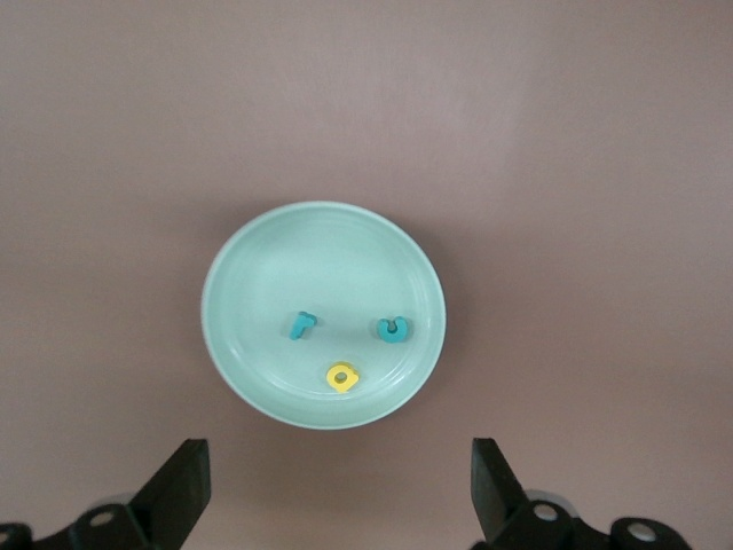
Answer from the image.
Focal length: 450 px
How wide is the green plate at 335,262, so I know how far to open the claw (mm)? Just about 197 mm.
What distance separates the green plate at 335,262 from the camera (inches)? 14.5 in.
